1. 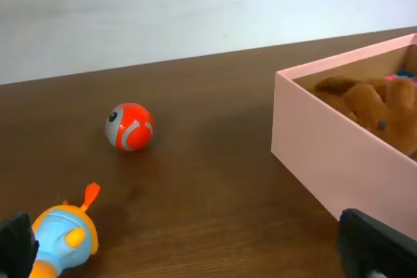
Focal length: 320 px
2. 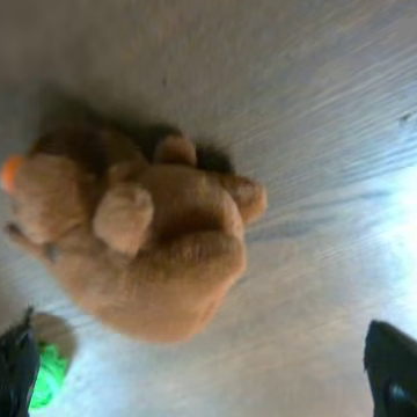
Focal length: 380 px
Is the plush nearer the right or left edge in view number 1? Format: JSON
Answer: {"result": "right"}
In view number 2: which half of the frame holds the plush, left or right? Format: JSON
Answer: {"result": "left"}
